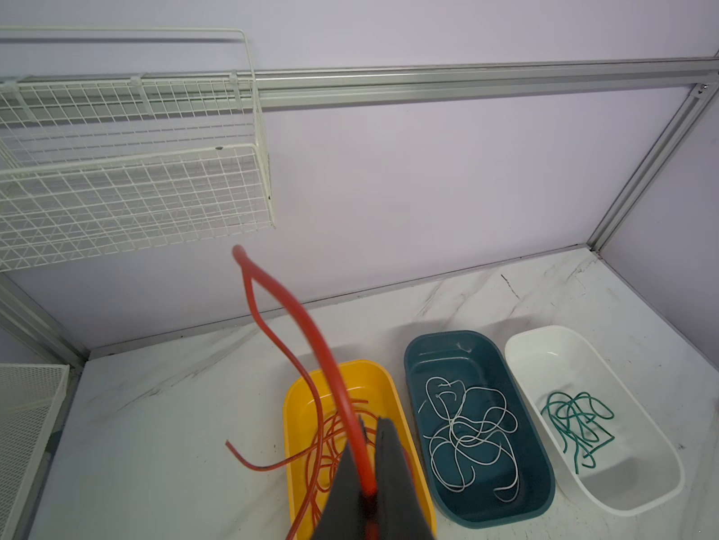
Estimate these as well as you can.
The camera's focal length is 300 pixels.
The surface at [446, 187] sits 21.5 in from the camera.
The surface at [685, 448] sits 18.0 in from the camera.
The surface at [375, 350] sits 22.3 in from the camera.
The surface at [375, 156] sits 18.5 in from the camera.
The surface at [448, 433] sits 18.5 in from the camera.
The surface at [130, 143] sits 14.6 in from the camera.
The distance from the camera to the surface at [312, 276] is 24.2 in.
